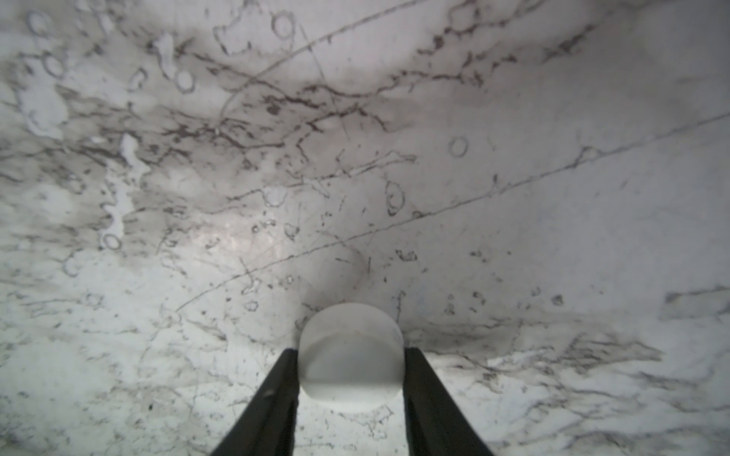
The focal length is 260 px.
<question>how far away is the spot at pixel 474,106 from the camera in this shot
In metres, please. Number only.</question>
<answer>0.068</answer>
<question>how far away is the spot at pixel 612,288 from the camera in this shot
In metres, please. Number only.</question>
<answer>0.089</answer>
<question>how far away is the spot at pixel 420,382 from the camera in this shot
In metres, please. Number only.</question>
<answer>0.076</answer>
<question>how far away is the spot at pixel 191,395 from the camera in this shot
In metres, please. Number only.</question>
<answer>0.110</answer>
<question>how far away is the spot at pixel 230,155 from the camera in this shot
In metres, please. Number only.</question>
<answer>0.073</answer>
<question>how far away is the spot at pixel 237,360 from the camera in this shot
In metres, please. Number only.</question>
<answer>0.102</answer>
